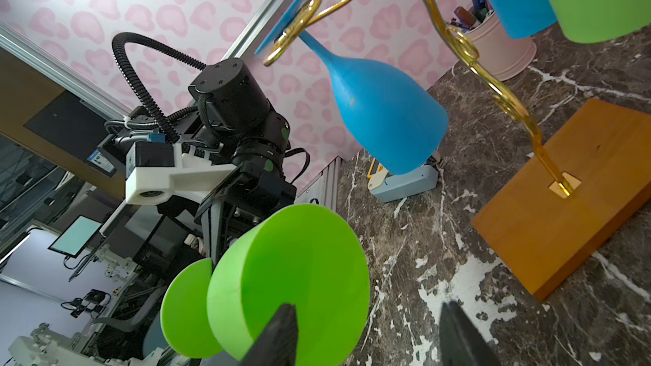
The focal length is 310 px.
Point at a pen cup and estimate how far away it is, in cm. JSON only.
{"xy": [505, 54], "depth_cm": 53.9}
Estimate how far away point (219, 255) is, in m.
0.289
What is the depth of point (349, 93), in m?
0.273
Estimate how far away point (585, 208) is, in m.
0.319
